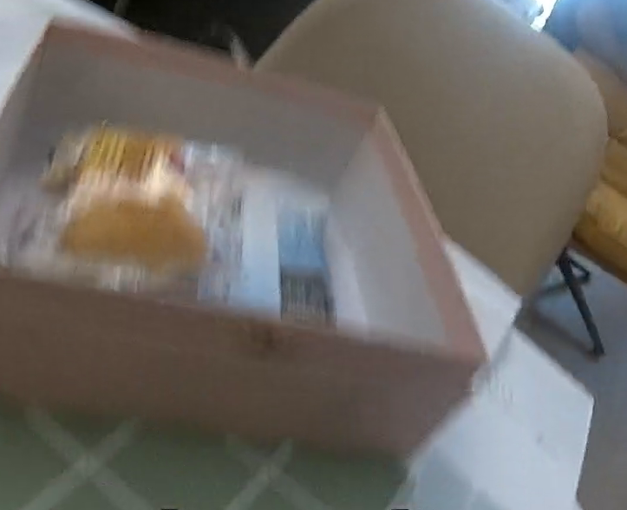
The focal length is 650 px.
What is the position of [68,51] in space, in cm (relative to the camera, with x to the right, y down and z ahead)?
(-12.7, -11.3, 31.8)

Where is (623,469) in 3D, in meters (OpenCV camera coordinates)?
(0.923, 0.595, 1.679)

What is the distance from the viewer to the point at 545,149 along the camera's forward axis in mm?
655

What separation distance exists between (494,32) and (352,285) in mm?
462

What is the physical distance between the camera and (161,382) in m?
0.215

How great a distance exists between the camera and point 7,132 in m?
0.262

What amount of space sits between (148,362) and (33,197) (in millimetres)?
137

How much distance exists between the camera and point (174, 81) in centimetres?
34.4

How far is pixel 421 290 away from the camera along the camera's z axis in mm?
289

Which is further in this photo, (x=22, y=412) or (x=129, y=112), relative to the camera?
(x=129, y=112)

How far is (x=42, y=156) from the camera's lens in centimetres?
32.0

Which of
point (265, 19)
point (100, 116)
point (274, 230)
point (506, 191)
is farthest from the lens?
point (265, 19)

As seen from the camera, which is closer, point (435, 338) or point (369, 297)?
point (435, 338)

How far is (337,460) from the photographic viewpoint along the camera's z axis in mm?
257

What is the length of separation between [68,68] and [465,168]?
1.526 ft

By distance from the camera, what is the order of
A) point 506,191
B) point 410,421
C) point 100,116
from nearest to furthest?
point 410,421, point 100,116, point 506,191

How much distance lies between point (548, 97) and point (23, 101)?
54.4cm

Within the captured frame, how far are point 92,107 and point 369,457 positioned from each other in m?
0.235

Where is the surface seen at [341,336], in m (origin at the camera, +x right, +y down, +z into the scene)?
(0.009, 0.027, 0.216)

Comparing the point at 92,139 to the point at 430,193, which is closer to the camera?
the point at 92,139

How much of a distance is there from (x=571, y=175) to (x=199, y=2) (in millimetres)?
1918

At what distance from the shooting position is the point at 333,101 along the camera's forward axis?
0.372 metres

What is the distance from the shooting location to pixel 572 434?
341 mm
